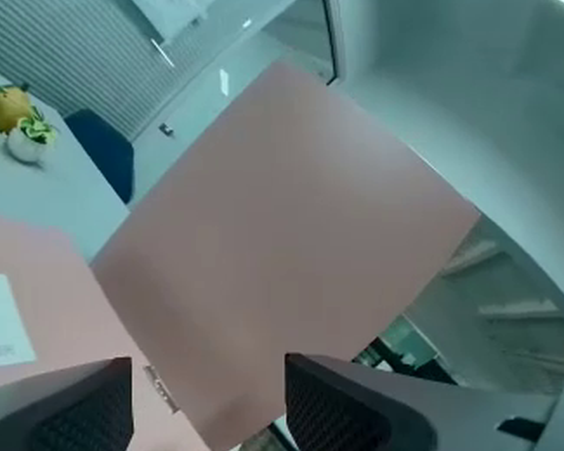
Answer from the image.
1. I'm checking: the spot at pixel [16, 339] further than 5 centimetres from the camera? Write 1 for yes and 0 for no.
1
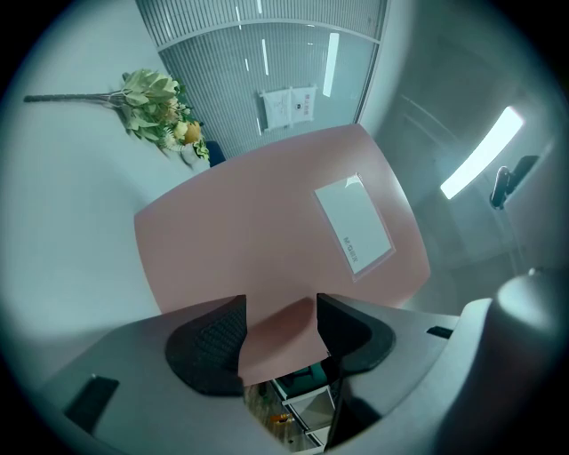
2. I'm checking: the pink box near [241, 250] further than 20 centimetres from the camera? Write 1 for yes and 0 for no.
0
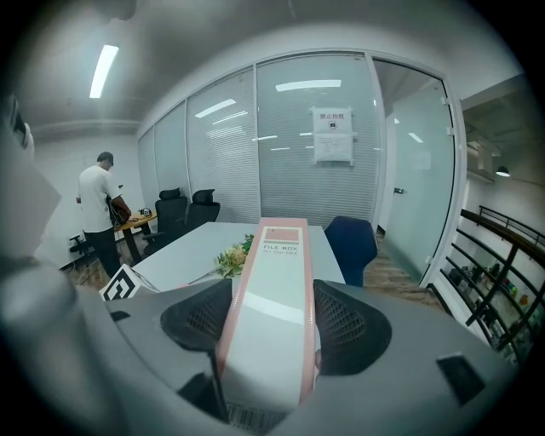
3. I'm checking: the spot at pixel [220, 194] further than 200 centimetres from the camera? Write 1 for yes and 0 for no.
0
